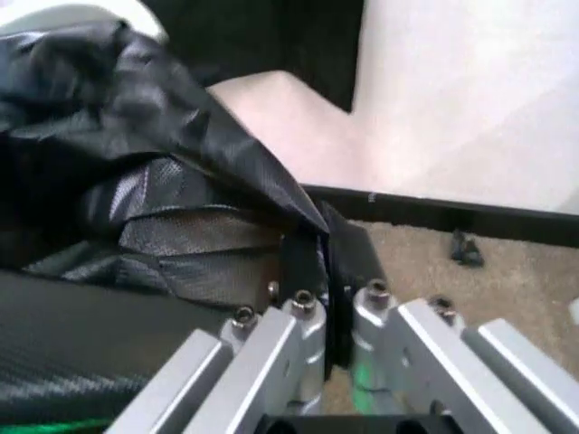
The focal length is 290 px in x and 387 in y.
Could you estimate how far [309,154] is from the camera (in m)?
0.49

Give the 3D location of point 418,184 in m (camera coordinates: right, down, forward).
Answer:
(0.213, -0.041, 0.474)

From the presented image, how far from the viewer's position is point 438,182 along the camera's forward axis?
18.16 inches

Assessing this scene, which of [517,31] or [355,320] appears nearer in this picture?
[355,320]

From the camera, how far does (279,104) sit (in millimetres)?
457

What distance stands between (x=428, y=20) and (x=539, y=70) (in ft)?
0.46

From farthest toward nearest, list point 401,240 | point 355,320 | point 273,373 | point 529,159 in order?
point 401,240 > point 529,159 > point 355,320 > point 273,373

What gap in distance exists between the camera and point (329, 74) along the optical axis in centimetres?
35.2

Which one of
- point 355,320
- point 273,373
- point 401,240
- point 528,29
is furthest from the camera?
point 401,240

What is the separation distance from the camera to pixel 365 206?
1.736 ft

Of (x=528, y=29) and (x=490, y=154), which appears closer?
(x=528, y=29)

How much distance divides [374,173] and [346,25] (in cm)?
21.9

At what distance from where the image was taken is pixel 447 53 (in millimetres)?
358

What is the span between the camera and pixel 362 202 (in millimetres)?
525

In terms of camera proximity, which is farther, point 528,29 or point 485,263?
point 485,263

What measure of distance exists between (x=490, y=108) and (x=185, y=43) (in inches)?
16.00

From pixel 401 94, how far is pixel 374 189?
13.7cm

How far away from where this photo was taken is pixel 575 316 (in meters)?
0.42

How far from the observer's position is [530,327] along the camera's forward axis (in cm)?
42.0

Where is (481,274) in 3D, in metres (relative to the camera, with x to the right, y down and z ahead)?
(0.319, 0.069, 0.477)

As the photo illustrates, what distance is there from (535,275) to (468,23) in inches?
12.95

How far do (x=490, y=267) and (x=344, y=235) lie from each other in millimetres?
482

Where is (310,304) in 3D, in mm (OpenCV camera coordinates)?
(7, 19, 87)
